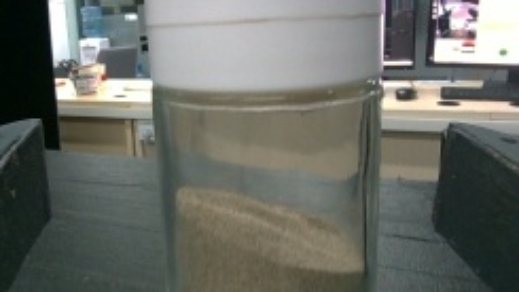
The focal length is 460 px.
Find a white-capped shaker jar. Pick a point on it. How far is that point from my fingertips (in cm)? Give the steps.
Where the fingertips would meet: pixel (233, 146), depth ~ 11.2 cm
White-capped shaker jar: pixel (295, 221), depth ~ 10.8 cm
Ahead = object depth - fingertip depth = 10.8 - 11.2 = -0.4 cm
Right of the fingertips ~ 1.4 cm
Down from the fingertips ~ 1.7 cm
Straight-line distance = sqrt(ahead**2 + right**2 + down**2) = sqrt((-0.4)**2 + 1.4**2 + 1.7**2) = 2.2 cm
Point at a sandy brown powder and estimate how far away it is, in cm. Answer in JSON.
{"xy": [274, 278], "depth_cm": 10.9}
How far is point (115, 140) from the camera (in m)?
1.732
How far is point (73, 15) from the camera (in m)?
4.043
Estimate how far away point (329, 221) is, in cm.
11.0
